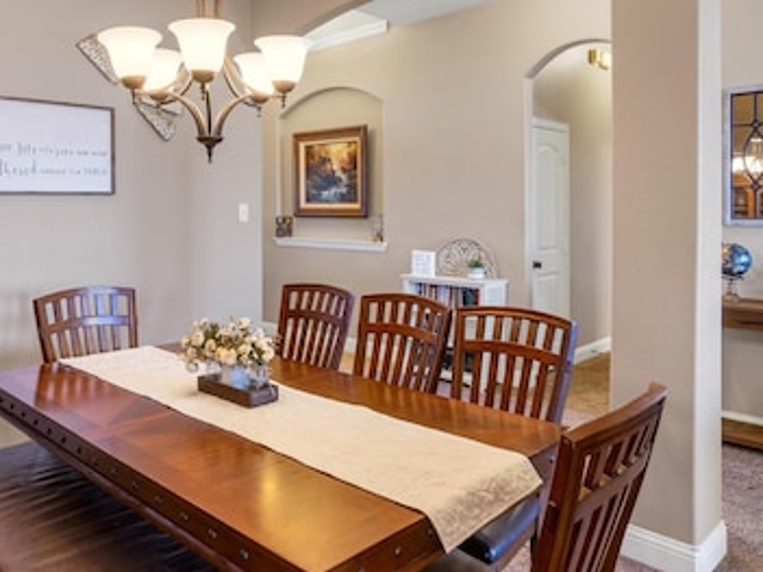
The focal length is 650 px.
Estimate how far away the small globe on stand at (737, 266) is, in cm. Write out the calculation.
Opposite edges: (737, 243), (734, 297)
Real span ≈ 31.2 cm
Apparent span = √((737 − 734)² + (297 − 243)²) = 54 px
Depth = focal length × real span ÷ apparent span = 650 × 31.2 ÷ 54 = 375.6 cm
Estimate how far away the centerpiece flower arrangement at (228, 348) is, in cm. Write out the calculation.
Opposite edges: (181, 352), (275, 352)
Real span ≈ 29.0 cm
Apparent span = 275 − 181 = 94 px
Depth = focal length × real span ÷ apparent span = 650 × 29.0 ÷ 94 = 200.5 cm
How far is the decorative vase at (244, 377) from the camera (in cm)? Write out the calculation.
Opposite edges: (219, 380), (272, 380)
Real span ≈ 16.5 cm
Apparent span = 272 − 219 = 53 px
Depth = focal length × real span ÷ apparent span = 650 × 16.5 ÷ 53 = 202.4 cm
